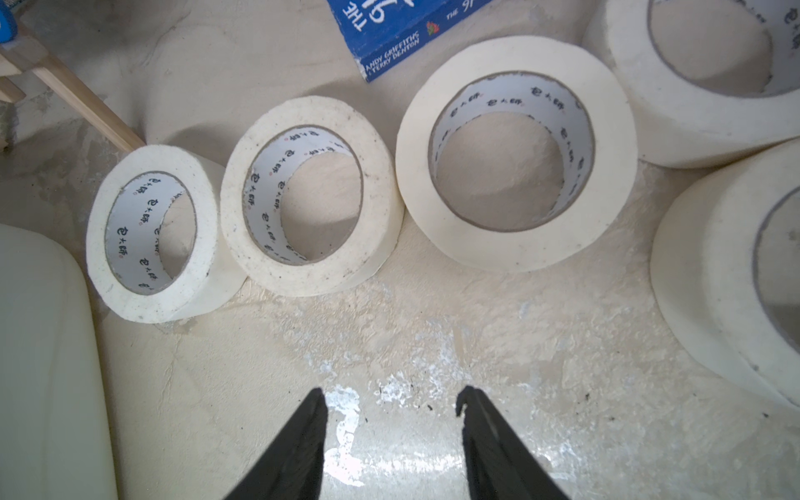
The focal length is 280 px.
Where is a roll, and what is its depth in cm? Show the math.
Location: (537, 77)
Edge pixels: (498, 39), (533, 269)
Apparent span = √((533 − 498)² + (269 − 39)²) = 233 px
Actual span ≈ 11.5 cm
Depth = focal length × actual span / apparent span = 280 × 11.5 / 233 = 13.8 cm
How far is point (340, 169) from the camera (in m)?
0.206
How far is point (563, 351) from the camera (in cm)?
16.5
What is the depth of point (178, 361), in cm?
22.5
